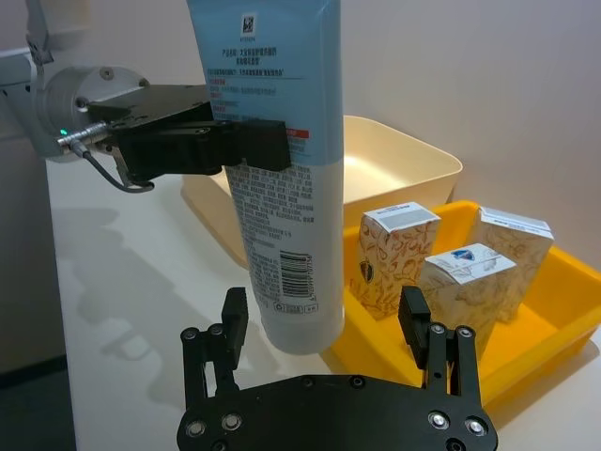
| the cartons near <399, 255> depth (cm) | 31.3 |
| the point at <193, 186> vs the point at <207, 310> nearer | point at <207, 310> |
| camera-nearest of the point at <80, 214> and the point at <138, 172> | point at <138, 172> |
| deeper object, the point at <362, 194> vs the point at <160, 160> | point at <362, 194> |
